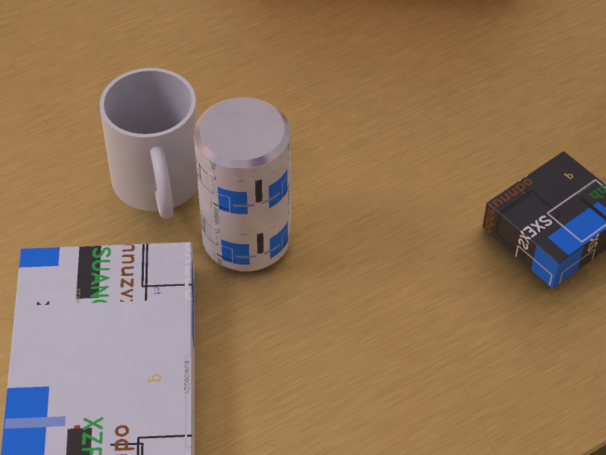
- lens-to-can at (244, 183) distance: 36.2 in
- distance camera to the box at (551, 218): 39.2 in
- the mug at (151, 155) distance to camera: 38.5 in
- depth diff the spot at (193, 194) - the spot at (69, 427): 6.6 in
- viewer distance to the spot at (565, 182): 40.1 in
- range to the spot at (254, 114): 36.8 in
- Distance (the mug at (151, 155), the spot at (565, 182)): 12.1 in
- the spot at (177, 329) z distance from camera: 36.6 in
